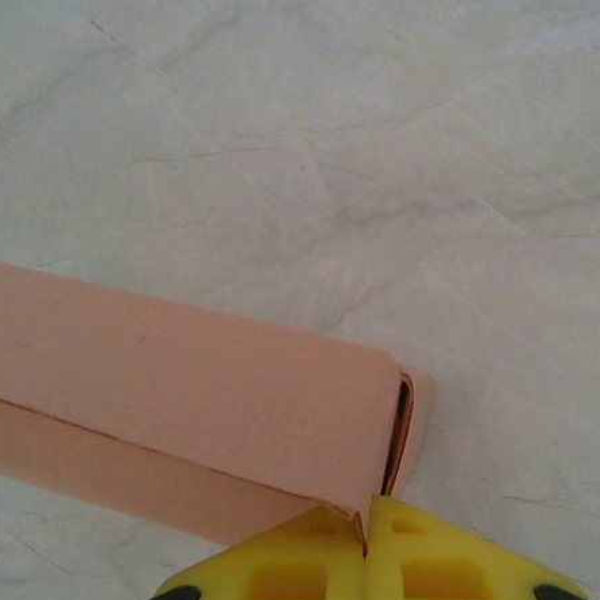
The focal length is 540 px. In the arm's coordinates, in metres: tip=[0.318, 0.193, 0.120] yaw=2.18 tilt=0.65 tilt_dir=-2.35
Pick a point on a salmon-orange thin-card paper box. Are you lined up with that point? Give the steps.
Salmon-orange thin-card paper box: at (251, 399)
Spot straight below the gripper: (404, 475)
Offset right in the picture: about -0.018 m
Offset up in the picture: about 0.022 m
Picture right, in the arm's axes = (cos(yaw), sin(yaw)) = (cos(2.18), sin(2.18)) = (-0.572, 0.820)
Picture up, in the arm's axes = (-sin(yaw), cos(yaw)) = (-0.820, -0.572)
Move = offset right * picture right + offset up * picture up = -0.018 * (-0.572, 0.820) + 0.022 * (-0.820, -0.572) = (-0.008, -0.027) m
Goal = tip + move = (0.318, 0.193) + (-0.008, -0.027) = (0.310, 0.166) m
Distance to move = sqrt((-0.008)^2 + (-0.027)^2) = 0.028 m
Lined up (within 0.02 m)? 0.028 >= 0.02, so no
